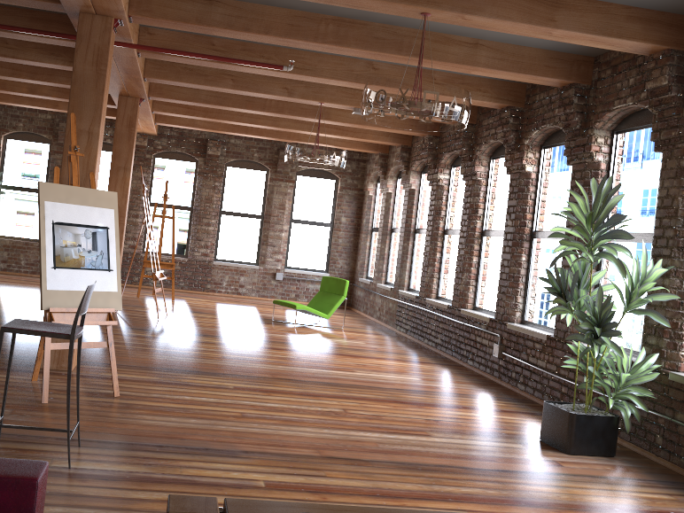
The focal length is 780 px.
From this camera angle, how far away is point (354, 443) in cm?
548

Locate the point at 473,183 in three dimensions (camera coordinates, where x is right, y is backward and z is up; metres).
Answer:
(1.73, -10.43, 0.96)

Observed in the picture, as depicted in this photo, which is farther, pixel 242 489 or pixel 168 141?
pixel 168 141

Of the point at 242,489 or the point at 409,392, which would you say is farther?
the point at 409,392

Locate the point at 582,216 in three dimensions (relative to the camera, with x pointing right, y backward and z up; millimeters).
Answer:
(1776, -5912, 298)

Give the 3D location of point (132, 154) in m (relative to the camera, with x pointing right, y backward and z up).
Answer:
(-2.97, -10.93, 1.44)

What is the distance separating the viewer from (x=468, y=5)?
5734 millimetres

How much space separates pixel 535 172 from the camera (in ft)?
29.2

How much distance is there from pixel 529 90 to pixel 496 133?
0.92 metres

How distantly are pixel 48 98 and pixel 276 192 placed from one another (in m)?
5.33

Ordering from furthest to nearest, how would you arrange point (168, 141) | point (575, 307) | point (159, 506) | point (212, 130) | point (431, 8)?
point (168, 141) > point (212, 130) > point (575, 307) > point (431, 8) > point (159, 506)

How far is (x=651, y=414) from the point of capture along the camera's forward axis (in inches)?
245

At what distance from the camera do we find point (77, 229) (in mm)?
5861

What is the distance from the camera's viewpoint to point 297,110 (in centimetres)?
1139

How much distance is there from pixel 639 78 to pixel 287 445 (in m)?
4.28

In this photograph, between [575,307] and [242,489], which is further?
[575,307]

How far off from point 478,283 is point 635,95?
4.00 m

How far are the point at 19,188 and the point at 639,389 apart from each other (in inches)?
510

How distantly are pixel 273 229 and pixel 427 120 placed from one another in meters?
10.3

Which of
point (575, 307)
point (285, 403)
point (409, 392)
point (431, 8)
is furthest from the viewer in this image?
point (409, 392)

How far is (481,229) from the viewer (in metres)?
10.4

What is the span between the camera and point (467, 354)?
9.99 metres

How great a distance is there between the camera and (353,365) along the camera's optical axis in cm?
895
